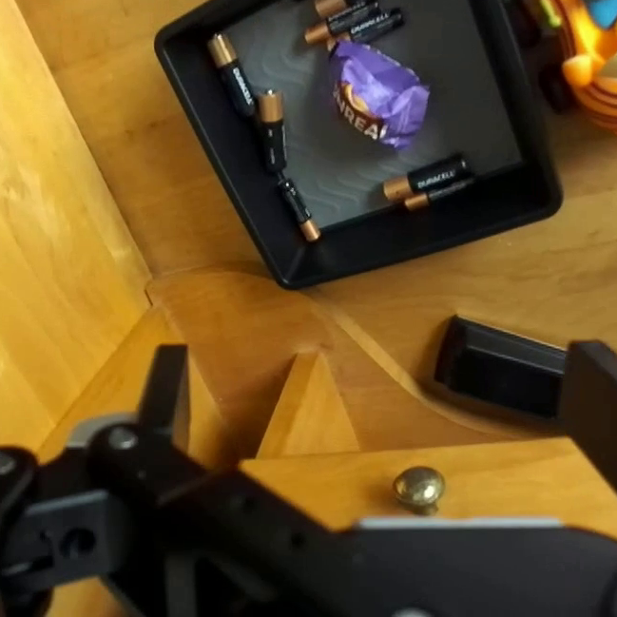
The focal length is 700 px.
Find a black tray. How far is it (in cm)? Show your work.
Pixel: (513, 200)
Opposite edges: (207, 152), (517, 50)
Apparent span = √((517 − 207)² + (152 − 50)²) = 326 px
Real span ≈ 16.9 cm
Distance = focal length × real span / apparent span = 700 × 16.9 / 326 = 36.3 cm
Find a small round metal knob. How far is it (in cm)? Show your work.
Pixel: (420, 482)
Opposite edges: (395, 480), (440, 497)
Apparent span = √((440 − 395)² + (497 − 480)²) = 48 px
Real span ≈ 1.9 cm
Distance = focal length × real span / apparent span = 700 × 1.9 / 48 = 27.7 cm
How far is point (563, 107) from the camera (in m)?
0.35
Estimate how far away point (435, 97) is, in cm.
38.7
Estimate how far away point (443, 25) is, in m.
0.36
